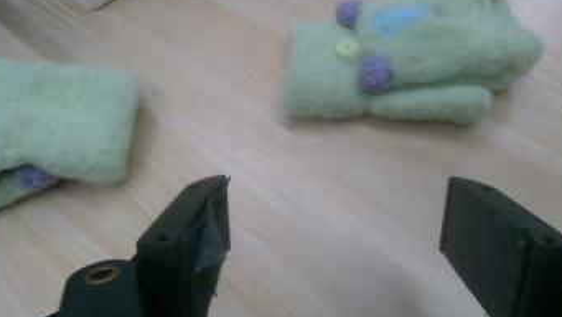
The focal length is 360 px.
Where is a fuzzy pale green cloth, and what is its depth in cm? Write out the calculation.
Pixel: (417, 52)
Endpoints: (291, 44), (539, 53)
Size in pixels = sqrt((539 - 291)^2 + (53 - 44)^2) = 248 px
Physical size ≈ 11.0 cm
Distance = focal length * physical size / size in pixels = 360 * 11.0 / 248 = 16.0 cm
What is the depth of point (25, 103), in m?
0.157
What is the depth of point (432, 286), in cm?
12.8
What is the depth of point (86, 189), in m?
0.159
